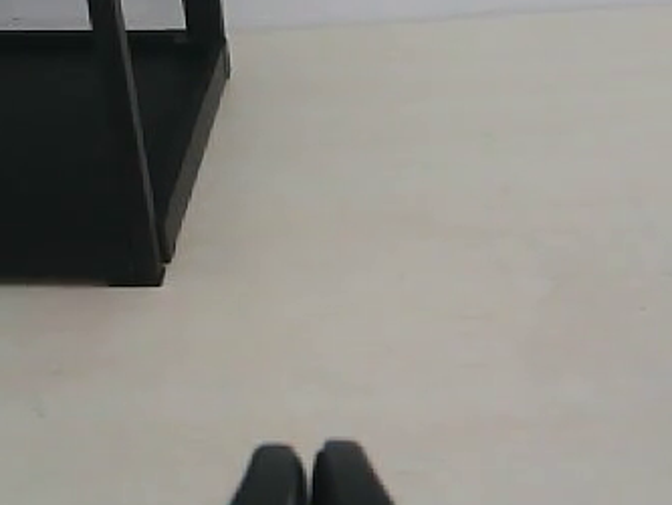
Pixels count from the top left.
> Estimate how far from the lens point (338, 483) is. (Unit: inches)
It's about 4.1 inches away.
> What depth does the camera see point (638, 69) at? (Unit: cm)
Looks like 60.2 centimeters.
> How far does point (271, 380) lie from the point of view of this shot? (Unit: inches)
15.4 inches.
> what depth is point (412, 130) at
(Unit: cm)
Its depth is about 55.3 centimeters.
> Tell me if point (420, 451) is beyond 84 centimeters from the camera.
no
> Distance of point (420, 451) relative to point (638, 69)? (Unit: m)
~0.339 meters
